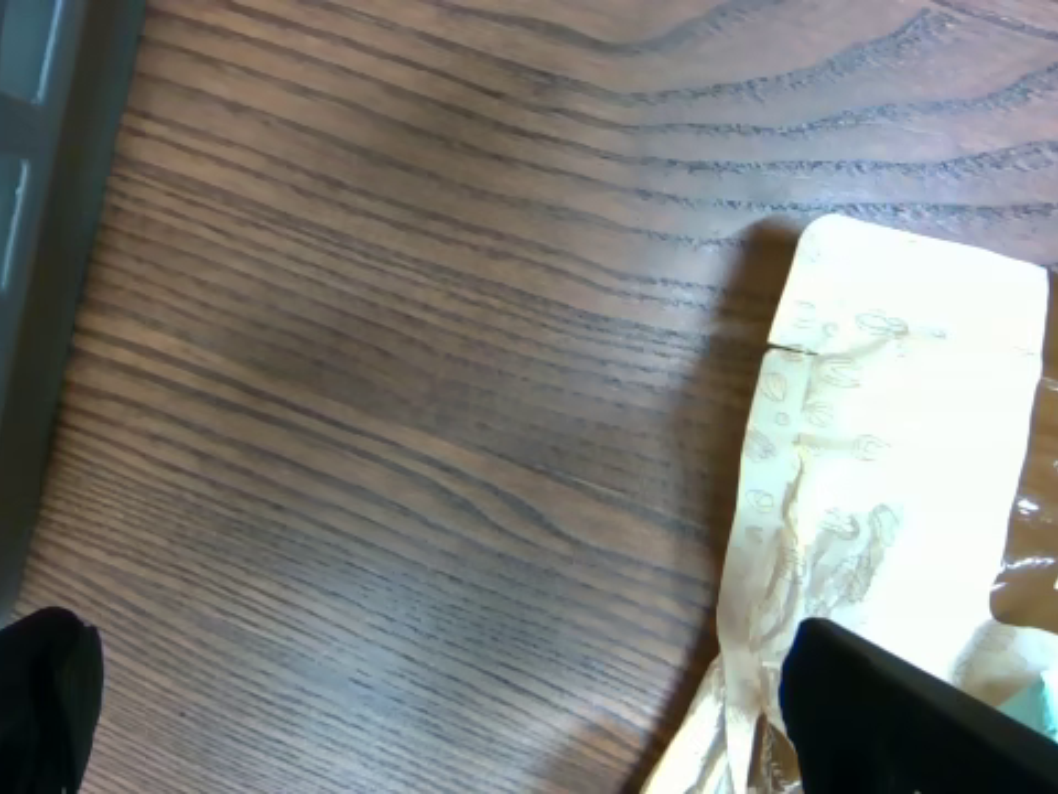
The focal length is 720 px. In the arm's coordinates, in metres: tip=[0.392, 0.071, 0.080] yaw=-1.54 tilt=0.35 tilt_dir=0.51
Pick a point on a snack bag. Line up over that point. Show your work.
Snack bag: pixel (935, 521)
Going straight down, the gripper lands at: (483, 486)
Error right in the image ≈ 0.081 m
Error up in the image ≈ 0.010 m (measured parallel to the ground, though from here the point appears below the landing spot)
Image right, in the arm's axes = (cos(yaw), sin(yaw)) = (cos(-1.54), sin(-1.54)) = (0.031, -1.000)
Image up, in the arm's axes = (-sin(yaw), cos(yaw)) = (1.000, 0.031)
Move = error right * image right + error up * image up = 0.081 * (0.031, -1.000) + 0.010 * (1.000, 0.031) = (0.013, -0.081) m
Goal = tip + move = (0.392, 0.071) + (0.013, -0.081) = (0.405, -0.010) m
Distance to move = sqrt(0.013^2 + (-0.081)^2) = 0.082 m
Already lined up (within 0.02 m)? 0.082 >= 0.02, so no
